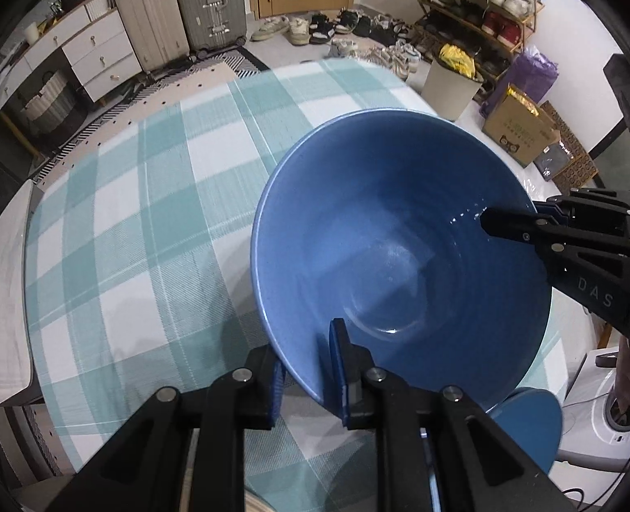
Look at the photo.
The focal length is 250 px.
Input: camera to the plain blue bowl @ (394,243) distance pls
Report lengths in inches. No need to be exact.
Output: 7 inches
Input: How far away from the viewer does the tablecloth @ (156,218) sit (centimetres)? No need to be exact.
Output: 23 centimetres
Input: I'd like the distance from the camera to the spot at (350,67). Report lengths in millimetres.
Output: 330 millimetres
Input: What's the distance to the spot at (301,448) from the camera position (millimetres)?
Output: 170 millimetres
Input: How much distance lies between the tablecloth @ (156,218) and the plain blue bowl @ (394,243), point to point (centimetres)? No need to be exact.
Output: 23 centimetres
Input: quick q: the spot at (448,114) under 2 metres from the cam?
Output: yes
